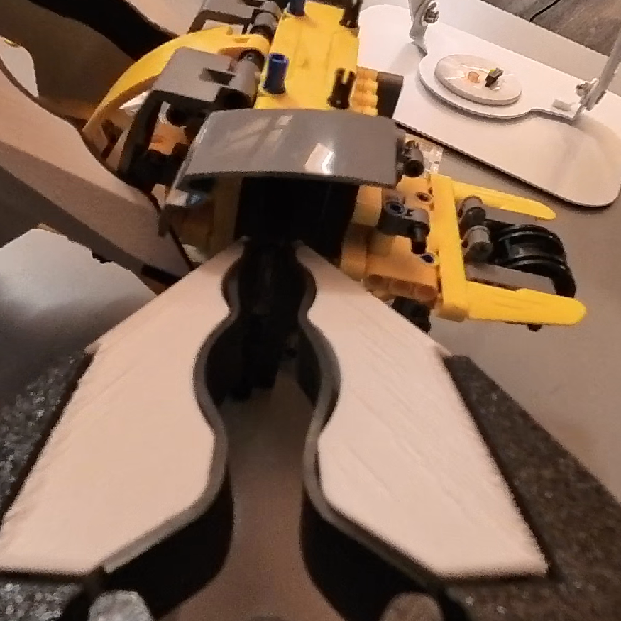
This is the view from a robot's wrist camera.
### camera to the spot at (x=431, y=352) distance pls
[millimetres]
About 98 mm from the camera.

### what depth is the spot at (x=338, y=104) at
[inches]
Maybe 6 in.

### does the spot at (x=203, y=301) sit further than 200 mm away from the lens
no

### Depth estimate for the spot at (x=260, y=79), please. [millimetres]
It's 142 mm away.

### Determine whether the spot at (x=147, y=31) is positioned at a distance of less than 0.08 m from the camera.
no

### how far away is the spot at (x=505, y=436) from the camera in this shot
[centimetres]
That's 8 cm.

